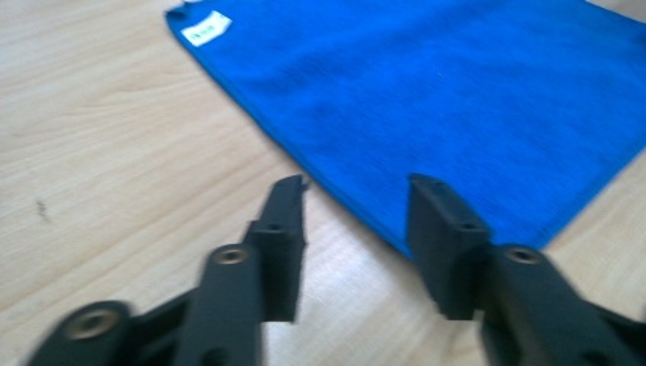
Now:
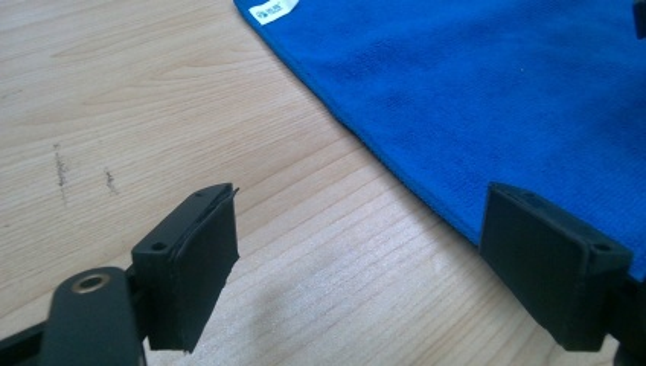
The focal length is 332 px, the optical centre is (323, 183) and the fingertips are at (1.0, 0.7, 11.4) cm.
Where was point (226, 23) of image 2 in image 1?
[161, 46]
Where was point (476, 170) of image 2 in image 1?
[393, 170]
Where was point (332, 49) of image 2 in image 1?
[263, 66]
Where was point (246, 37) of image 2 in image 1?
[180, 59]
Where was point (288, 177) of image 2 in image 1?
[218, 192]
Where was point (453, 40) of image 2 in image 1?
[375, 49]
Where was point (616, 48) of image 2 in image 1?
[525, 48]
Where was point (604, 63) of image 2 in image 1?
[513, 63]
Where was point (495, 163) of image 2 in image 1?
[412, 163]
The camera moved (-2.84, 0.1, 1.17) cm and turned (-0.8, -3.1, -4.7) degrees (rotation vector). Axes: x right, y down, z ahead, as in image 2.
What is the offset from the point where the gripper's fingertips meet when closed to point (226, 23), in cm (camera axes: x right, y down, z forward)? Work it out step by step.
Same point in image 1: (161, 46)
Lens distortion: small
With the camera's turn undone = (161, 46) rotated by (0.8, 3.1, 4.7) degrees = (193, 32)
Disparity in x = 193 - 226 = -33 px
Pixels from centre = 193 - 323 = -130 px
Depth = (focal length × move right - pixels from centre × move ahead) / disparity = (332 × (-2.84) - (-130) × 1.17) / (-33) = (-942.88 - (-152.1)) / (-33) = -790.78 / (-33) = 24.0 cm
Right of the camera = (x - centre x) × depth / focal length = (226 - 323) × 24.0 / 332 = -7.0 cm
Down from the camera = (y - centre y) × depth / focal length = (23 - 183) × 24.0 / 332 = -11.6 cm
Offset = (right, down, depth) - fingertips = (-7.0, -11.6, 24.0) - (1.0, 0.7, 11.4) = (-8.0, -12.3, 12.6) cm
If I closed now, would that point be between the fingertips? no
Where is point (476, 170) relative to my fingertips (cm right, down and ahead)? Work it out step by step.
Same point in image 1: (393, 170)
Lens distortion: small
With the camera's turn undone = (393, 170) rotated by (0.8, 3.1, 4.7) degrees = (413, 172)
Disparity in x = 413 - 476 = -63 px
Pixels from centre = 413 - 323 = 90 px
Depth = (focal length × move right - pixels from centre × move ahead) / disparity = (332 × (-2.84) - 90 × 1.17) / (-63) = (-942.88 - 105.3) / (-63) = -1048.18 / (-63) = 16.6 cm
Right of the camera = (x - centre x) × depth / focal length = (476 - 323) × 16.6 / 332 = 7.7 cm
Down from the camera = (y - centre y) × depth / focal length = (170 - 183) × 16.6 / 332 = -0.7 cm
Offset = (right, down, depth) - fingertips = (7.7, -0.7, 16.6) - (1.0, 0.7, 11.4) = (6.7, -1.4, 5.2) cm
If I closed now, would that point be between the fingertips? no
